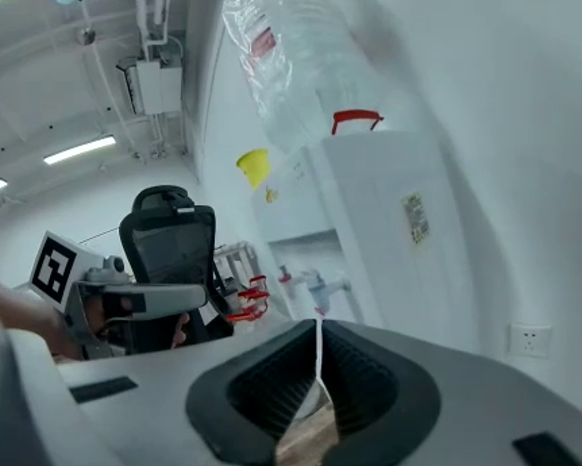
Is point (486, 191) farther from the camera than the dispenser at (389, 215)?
yes
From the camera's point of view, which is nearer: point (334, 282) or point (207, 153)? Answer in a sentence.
Of point (207, 153) and point (334, 282), the one nearer the lens is point (334, 282).
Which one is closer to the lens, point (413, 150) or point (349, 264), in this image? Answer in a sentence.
Weighing point (413, 150) against point (349, 264) for camera distance, the nearer is point (349, 264).
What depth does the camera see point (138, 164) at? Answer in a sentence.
Along the camera's viewing axis, point (138, 164) is 145.5 inches out.
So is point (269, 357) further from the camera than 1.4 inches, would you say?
yes
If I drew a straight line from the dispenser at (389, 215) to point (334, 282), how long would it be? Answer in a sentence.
Between the dispenser at (389, 215) and point (334, 282), the distance is 5.0 inches.
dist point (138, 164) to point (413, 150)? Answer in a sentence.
Measured in 3D, the distance from point (138, 164) to point (413, 150) is 196.5 inches.
